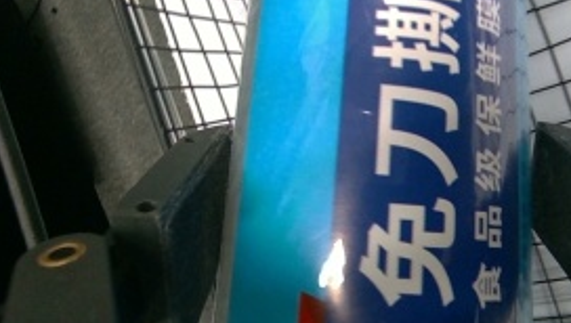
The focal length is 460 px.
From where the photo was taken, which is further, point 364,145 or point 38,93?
point 38,93

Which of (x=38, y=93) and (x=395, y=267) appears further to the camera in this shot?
(x=38, y=93)

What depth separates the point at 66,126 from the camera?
1.293 metres

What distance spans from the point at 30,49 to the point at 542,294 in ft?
4.559

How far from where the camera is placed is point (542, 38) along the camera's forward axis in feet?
0.461

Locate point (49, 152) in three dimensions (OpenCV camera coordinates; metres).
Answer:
(-0.584, -0.027, 1.206)

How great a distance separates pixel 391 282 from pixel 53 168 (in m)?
1.278

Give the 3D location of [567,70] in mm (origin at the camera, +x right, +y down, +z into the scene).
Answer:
(93, -30, 139)

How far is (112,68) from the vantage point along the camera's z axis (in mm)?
1208

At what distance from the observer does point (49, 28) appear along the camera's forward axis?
1.321 metres

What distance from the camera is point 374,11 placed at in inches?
2.43

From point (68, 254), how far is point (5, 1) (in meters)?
1.440

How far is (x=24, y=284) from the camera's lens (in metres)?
0.063

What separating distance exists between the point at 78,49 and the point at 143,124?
302 mm

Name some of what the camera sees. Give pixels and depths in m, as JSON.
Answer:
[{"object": "long blue box", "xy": [385, 137], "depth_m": 0.060}]

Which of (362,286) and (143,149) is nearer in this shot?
(362,286)

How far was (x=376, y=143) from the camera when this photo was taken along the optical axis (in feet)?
0.197

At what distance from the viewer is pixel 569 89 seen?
0.140 meters
